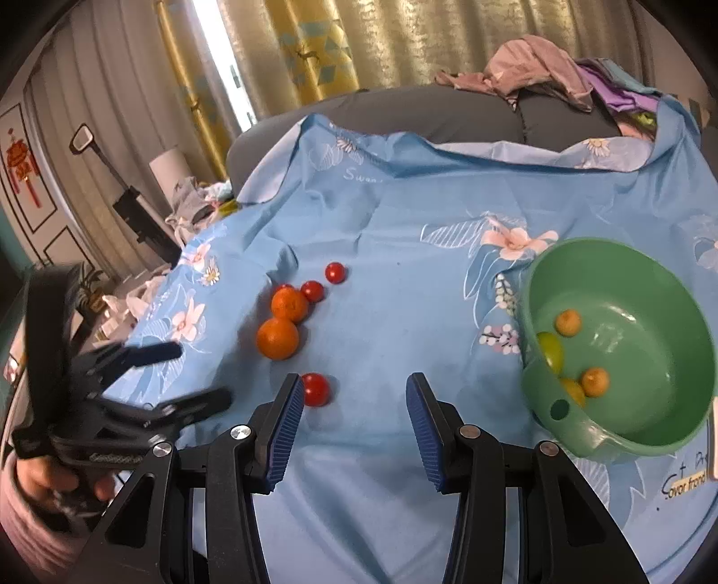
Query: Camera-to-lone tomato @ [315, 388] range, in centimeters? Number only.
Result: 22.7
Query: Work out how far point [149, 243] is from the camera's viewpoint. (in centimeters) Number only.
Result: 111.5
Query: Looking at this photo, what's the depth of the grey sofa @ [448, 107], in centimeters? Number only.
Result: 46.2
Query: How far into the scene is point [433, 156], counting from the camera, in centimeters? Number only.
Result: 50.1
Query: Depth ordering question: point [329, 338] in front of point [569, 145] relative to the camera?
Result: yes
Query: Please determine whether point [326, 499] is closer to the camera than point [350, 254].
Result: yes
Query: the depth at point [545, 277], in centimeters? Number only.
Result: 20.0
